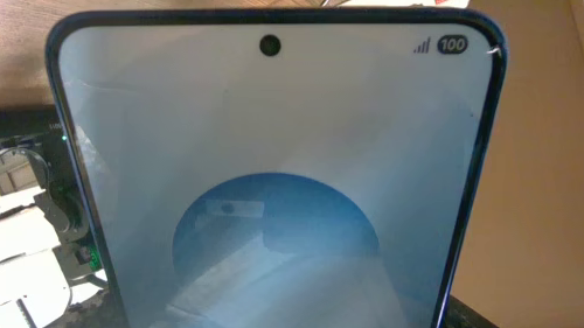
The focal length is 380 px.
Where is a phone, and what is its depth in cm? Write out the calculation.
Pixel: (279, 128)
Endpoints: (83, 197), (472, 197)
Size in pixels = 472 - 83 = 389 px
Actual size ~ 7.5 cm
Distance = focal length * actual size / size in pixels = 380 * 7.5 / 389 = 7.3 cm
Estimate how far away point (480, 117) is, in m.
0.07
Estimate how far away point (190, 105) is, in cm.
6.6
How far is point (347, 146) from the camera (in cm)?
6.8
